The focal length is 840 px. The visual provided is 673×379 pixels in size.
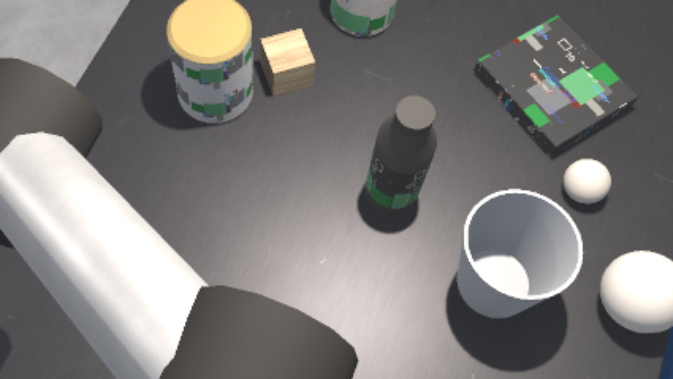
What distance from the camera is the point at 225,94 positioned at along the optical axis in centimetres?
75.6

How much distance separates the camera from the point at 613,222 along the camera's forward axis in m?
0.79

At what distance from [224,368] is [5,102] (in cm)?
22.3

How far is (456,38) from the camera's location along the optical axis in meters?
0.86

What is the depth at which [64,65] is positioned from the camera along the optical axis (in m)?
1.62

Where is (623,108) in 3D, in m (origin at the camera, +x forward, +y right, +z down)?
(0.824, 0.268, -0.077)

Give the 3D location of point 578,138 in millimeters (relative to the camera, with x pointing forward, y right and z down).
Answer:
(818, 225, -48)

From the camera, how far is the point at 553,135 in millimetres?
796

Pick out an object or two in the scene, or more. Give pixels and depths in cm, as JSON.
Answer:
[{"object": "ball", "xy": [586, 181], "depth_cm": 76.3}, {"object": "can", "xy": [211, 57], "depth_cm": 70.4}]

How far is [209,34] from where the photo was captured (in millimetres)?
714

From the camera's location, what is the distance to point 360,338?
2.374 ft

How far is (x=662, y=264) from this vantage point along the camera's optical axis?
2.313 ft
